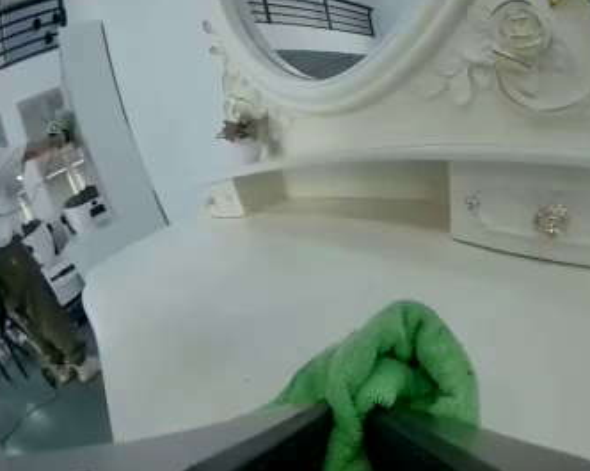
<question>Measure how much further back the point at [221, 48] is relative to the small drawer shelf at [548, 217]. A rough figure will do.</question>
<answer>387 mm.</answer>
<question>Measure how much further back the point at [183, 287] is relative to the point at [500, 299]. A rough figure will do.</question>
<answer>173 mm.</answer>
<question>Measure how much further back the point at [198, 290] is relative to the point at [429, 434]. A rough figure will do.</question>
<answer>229 mm.</answer>
<question>Measure how much further back the point at [253, 308] is relative to the point at [375, 425]. A rough figure will do.</question>
<answer>146 mm.</answer>
<question>Depth to the cloth at [388, 372], please. A rough figure will do.</question>
<answer>91 mm.</answer>
<question>Between the small drawer shelf at [548, 217] and the cloth at [388, 372], how far is it? A rough figure will do.</question>
<answer>157 mm.</answer>
